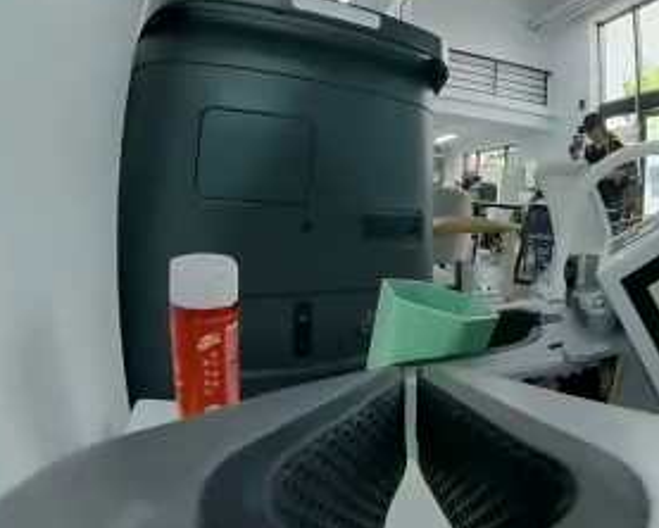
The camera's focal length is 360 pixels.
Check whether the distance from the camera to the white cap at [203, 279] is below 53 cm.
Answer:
yes
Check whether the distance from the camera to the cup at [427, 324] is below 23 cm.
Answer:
yes
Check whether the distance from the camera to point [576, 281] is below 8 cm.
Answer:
no
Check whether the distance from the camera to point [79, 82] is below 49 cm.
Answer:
yes
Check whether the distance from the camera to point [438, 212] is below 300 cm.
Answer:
yes
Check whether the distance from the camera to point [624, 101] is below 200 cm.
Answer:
no
